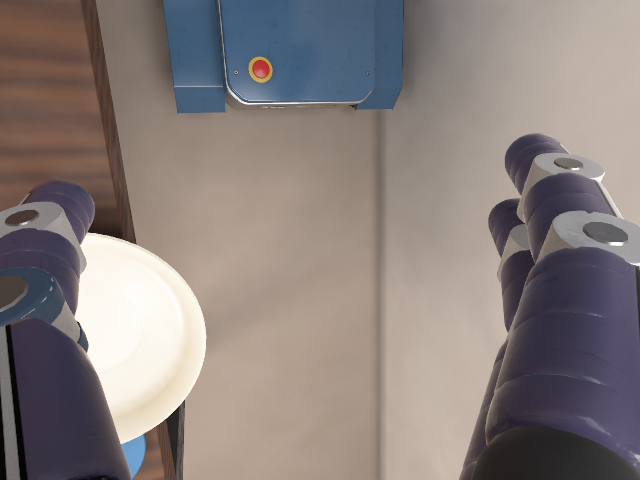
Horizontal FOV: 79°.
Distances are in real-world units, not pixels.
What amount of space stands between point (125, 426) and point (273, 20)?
72.3cm

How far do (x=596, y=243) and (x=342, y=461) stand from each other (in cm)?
155.3

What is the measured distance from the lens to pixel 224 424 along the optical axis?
121.5cm

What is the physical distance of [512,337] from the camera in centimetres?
6.1

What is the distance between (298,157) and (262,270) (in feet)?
1.131

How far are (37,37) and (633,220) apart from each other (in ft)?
2.169

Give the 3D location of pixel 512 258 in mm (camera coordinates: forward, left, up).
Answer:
(109, -54, -5)

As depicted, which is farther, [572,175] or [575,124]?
[575,124]

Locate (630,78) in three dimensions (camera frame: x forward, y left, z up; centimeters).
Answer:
(48.7, -39.3, 20.5)

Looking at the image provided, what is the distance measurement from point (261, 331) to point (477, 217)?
716 mm

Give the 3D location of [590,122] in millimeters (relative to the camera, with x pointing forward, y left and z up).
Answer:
(542, -381, 166)

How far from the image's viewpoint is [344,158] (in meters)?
1.134

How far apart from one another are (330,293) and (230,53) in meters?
0.746

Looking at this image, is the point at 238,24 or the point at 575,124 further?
the point at 238,24

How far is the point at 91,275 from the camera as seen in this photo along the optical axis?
305mm

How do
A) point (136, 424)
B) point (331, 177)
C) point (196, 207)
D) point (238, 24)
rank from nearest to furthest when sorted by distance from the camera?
1. point (136, 424)
2. point (238, 24)
3. point (196, 207)
4. point (331, 177)

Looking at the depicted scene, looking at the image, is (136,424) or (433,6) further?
(433,6)

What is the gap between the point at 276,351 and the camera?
1.212 m

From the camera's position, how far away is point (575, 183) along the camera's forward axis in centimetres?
8.8

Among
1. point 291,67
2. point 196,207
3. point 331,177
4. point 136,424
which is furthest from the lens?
point 331,177

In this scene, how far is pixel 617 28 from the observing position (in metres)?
0.495

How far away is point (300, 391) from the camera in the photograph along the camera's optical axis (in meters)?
1.273

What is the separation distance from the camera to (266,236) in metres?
1.116
